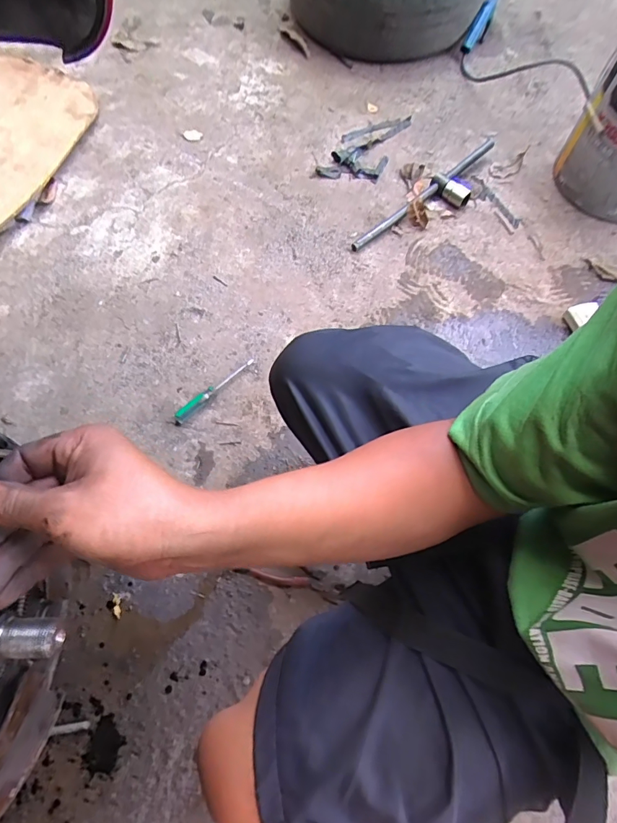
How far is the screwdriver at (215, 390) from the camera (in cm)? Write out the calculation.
Edges: (175, 423), (252, 358)
Physical size across the line of sight: about 19.2 cm
Size in the image = sqrt((252 - 175)^2 + (423 - 358)^2) = 101 px
Focal length: about 440 px
Distance = focal length * physical size / size in the image = 440 * 19.2 / 101 = 83.6 cm
